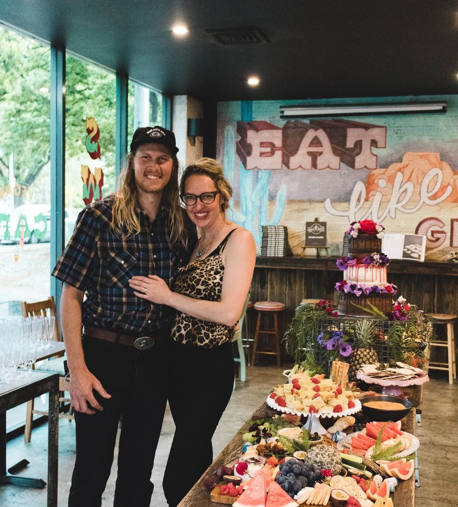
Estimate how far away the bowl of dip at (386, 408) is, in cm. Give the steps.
Endpoints: (361, 406), (412, 407)
Physical size ≈ 20.2 cm
Apparent size = sqrt((412 - 361)^2 + (407 - 406)^2) = 51 px
Focal length ≈ 580 px
Depth = focal length * physical size / apparent size = 580 * 20.2 / 51 = 229.7 cm
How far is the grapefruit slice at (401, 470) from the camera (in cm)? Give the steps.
Endpoints: (389, 468), (414, 468)
Physical size ≈ 7.8 cm
Apparent size = 414 - 389 = 25 px
Depth = focal length * physical size / apparent size = 580 * 7.8 / 25 = 181.0 cm
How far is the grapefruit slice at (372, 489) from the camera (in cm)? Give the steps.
Endpoints: (374, 480), (370, 499)
Physical size ≈ 5.5 cm
Apparent size = sqrt((374 - 370)^2 + (499 - 480)^2) = 19 px
Depth = focal length * physical size / apparent size = 580 * 5.5 / 19 = 167.9 cm
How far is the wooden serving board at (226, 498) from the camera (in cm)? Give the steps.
Endpoints: (212, 490), (233, 504)
Physical size ≈ 7.0 cm
Apparent size = sqrt((233 - 212)^2 + (504 - 490)^2) = 25 px
Depth = focal length * physical size / apparent size = 580 * 7.0 / 25 = 162.4 cm
